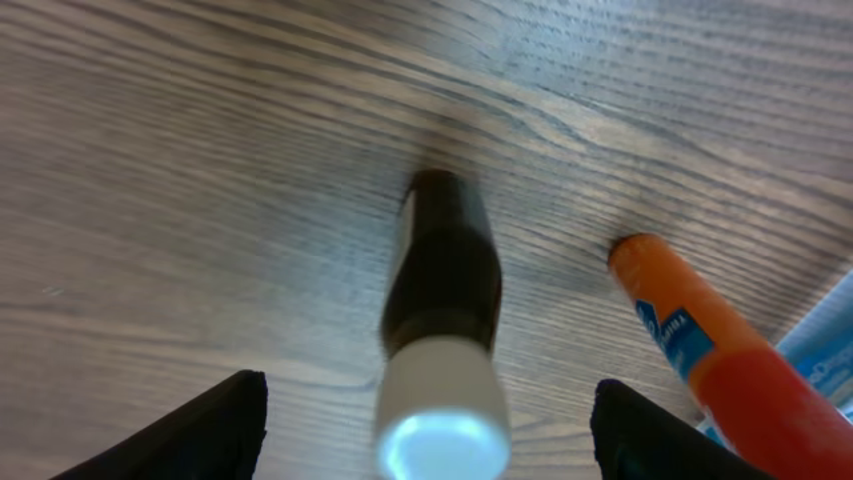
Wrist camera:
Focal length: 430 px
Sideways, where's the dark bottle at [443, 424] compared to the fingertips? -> right by 0.4 cm
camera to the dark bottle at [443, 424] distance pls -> 8.3 cm
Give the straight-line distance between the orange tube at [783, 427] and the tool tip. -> 9.0 cm
